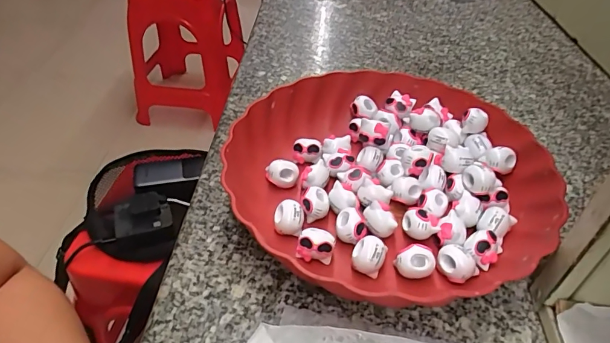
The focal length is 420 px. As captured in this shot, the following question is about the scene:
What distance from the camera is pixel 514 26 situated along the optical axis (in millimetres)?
618

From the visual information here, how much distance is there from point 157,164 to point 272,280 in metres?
0.467

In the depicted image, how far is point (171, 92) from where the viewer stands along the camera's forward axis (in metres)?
1.702

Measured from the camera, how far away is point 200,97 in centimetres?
169.2

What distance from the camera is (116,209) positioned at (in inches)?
25.24

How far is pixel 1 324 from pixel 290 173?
0.211 meters

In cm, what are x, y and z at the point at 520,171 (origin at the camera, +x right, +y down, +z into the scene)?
(17.3, 0.0, 34.1)

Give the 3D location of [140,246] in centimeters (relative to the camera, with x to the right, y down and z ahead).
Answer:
(-24.2, 11.0, 62.2)

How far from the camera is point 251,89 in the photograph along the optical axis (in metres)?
0.479

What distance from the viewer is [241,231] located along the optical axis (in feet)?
1.057

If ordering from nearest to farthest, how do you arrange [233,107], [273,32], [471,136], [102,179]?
[471,136], [233,107], [273,32], [102,179]

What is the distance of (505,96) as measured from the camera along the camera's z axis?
0.474 m

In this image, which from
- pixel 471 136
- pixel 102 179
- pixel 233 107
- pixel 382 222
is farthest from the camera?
pixel 102 179

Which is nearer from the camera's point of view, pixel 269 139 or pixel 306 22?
pixel 269 139

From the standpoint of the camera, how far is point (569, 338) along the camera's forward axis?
0.799 ft

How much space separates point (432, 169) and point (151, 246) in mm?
447

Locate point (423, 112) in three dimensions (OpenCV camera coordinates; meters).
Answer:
(0.104, -0.052, 0.372)

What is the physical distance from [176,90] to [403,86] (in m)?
1.450

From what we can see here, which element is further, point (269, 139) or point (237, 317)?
point (269, 139)

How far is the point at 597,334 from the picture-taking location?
24.5 cm

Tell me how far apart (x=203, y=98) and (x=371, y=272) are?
5.009ft

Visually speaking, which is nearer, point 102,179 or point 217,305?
point 217,305

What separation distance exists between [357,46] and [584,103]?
274 millimetres
